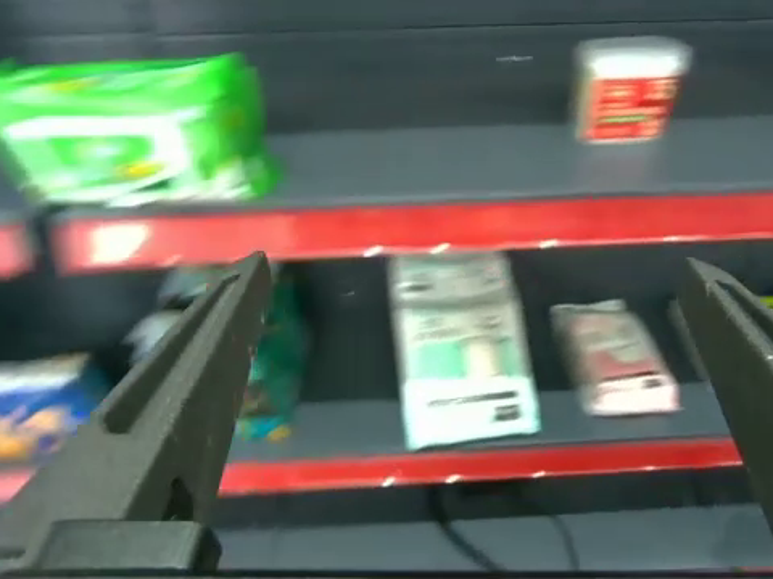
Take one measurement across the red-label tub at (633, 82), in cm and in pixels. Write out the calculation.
Actual size ≈ 8.9 cm
Edge pixels: (633, 37), (633, 142)
Size in pixels = 142 - 37 = 105 px
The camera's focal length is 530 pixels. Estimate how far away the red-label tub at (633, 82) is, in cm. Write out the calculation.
Distance = focal length * actual size / size in pixels = 530 * 8.9 / 105 = 44.9 cm
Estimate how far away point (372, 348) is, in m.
0.876
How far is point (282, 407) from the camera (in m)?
0.743
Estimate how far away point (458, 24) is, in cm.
63.9
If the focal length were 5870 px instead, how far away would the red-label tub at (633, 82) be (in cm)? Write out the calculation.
Distance = focal length * actual size / size in pixels = 5870 * 8.9 / 105 = 497.6 cm
